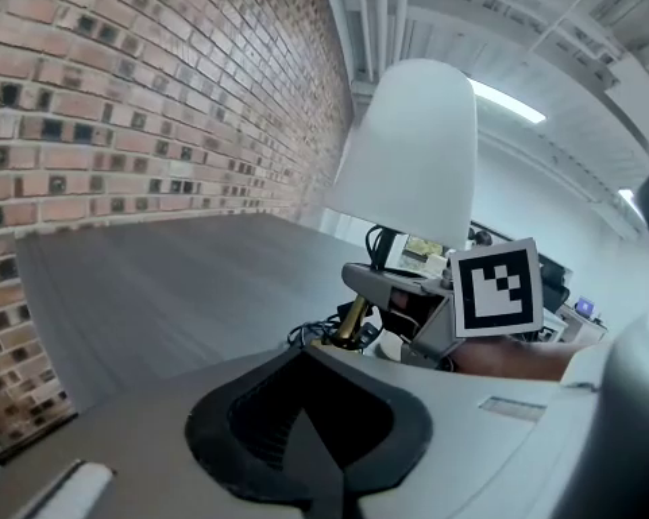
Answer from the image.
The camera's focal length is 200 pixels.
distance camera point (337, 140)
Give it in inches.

Along the camera's viewing axis, point (337, 140) is 93.6 in out.

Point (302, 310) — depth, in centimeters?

In camera coordinates, point (302, 310) has a depth of 39.3 cm.

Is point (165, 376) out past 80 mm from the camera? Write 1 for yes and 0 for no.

1

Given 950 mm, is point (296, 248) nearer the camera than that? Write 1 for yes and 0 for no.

1

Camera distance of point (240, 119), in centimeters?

In this image, the depth of point (240, 119) is roughly 69.4 cm.

